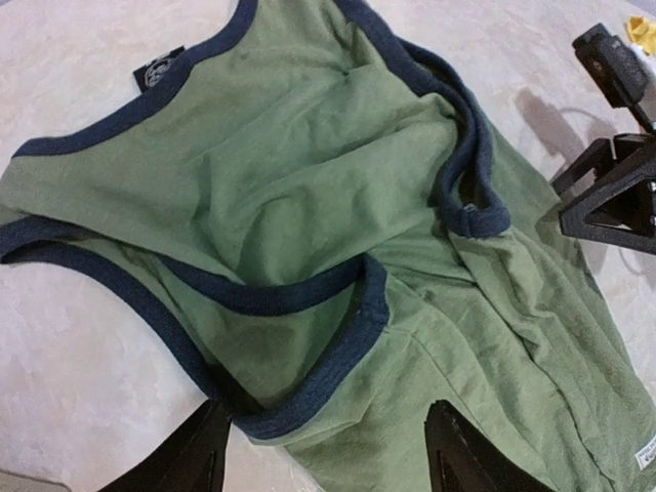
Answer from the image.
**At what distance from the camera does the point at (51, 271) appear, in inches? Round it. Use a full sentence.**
The camera is separated from the point at (51, 271) by 7 inches.

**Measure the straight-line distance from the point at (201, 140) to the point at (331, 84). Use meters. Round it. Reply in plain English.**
Straight-line distance, the point at (201, 140) to the point at (331, 84): 0.08 meters.

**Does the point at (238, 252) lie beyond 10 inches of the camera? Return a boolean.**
false

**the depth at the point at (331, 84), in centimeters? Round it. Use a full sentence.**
Relative to the camera, the point at (331, 84) sits at a depth of 20 centimeters.

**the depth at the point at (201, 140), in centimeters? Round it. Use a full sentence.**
The depth of the point at (201, 140) is 19 centimeters.

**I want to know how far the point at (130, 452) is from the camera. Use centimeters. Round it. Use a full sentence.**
Relative to the camera, the point at (130, 452) sits at a depth of 16 centimeters.

